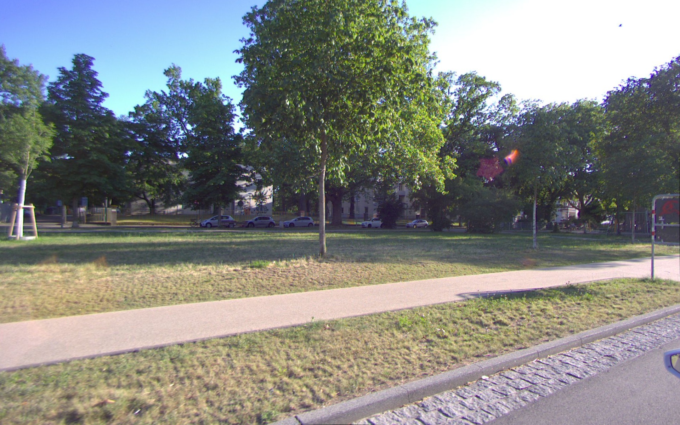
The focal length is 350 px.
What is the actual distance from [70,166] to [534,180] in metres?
27.3

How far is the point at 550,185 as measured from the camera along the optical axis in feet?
47.3

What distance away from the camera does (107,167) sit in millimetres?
23708

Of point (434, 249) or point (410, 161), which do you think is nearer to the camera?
point (434, 249)

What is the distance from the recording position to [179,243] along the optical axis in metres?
12.8

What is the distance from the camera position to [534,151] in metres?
14.7

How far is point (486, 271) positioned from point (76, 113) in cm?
2766

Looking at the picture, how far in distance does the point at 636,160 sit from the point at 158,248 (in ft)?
82.4

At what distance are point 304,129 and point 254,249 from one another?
4.73m

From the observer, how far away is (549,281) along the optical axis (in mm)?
8032

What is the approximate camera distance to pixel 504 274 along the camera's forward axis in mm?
8653

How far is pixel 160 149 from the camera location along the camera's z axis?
4763 cm

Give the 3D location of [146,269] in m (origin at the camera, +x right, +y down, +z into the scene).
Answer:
(-3.88, 1.04, 6.91)

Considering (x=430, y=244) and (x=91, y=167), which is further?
(x=91, y=167)

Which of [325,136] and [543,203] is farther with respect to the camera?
[543,203]

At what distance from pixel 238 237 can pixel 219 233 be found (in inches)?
122

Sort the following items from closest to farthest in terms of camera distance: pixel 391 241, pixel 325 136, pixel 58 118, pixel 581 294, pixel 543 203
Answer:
pixel 581 294 < pixel 325 136 < pixel 391 241 < pixel 58 118 < pixel 543 203

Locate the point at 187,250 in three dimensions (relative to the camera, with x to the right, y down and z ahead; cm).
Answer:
(-471, 105, 1058)

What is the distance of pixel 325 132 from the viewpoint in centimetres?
1019

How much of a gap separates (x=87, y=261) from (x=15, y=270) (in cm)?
130

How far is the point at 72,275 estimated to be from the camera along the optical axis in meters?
6.27

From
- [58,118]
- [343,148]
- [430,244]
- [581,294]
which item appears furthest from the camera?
[58,118]

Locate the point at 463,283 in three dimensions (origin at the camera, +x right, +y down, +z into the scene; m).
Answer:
(2.58, 1.40, 7.44)
